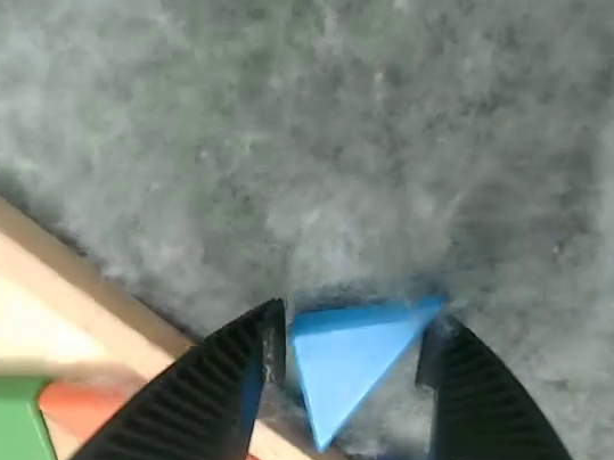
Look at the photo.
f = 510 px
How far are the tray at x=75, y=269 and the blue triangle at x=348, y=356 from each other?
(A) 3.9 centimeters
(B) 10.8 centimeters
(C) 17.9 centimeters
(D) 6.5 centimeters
D
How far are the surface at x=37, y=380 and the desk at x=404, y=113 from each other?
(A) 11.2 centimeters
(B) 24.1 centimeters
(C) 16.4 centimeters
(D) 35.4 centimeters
A
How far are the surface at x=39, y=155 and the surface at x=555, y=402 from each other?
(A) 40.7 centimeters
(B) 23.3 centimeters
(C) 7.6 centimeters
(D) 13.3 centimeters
D
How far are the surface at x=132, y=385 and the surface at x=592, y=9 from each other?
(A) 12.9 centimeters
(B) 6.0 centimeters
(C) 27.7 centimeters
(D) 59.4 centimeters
A
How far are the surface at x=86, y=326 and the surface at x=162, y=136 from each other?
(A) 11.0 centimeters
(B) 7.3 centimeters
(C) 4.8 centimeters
C
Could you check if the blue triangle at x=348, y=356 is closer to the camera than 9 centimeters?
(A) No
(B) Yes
A
